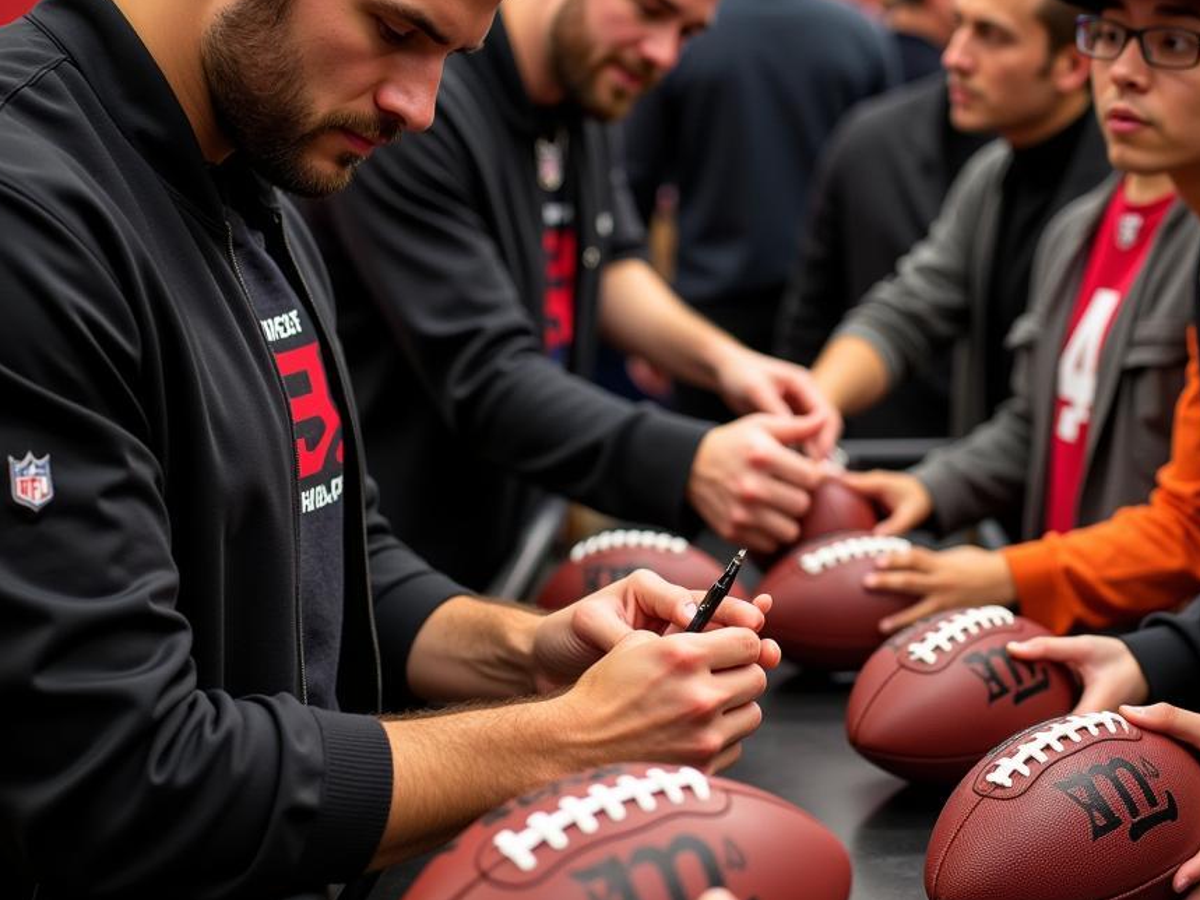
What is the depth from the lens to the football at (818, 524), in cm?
218.4
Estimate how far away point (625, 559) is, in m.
2.057
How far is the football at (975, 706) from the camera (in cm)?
160.8
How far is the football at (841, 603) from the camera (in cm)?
193.5
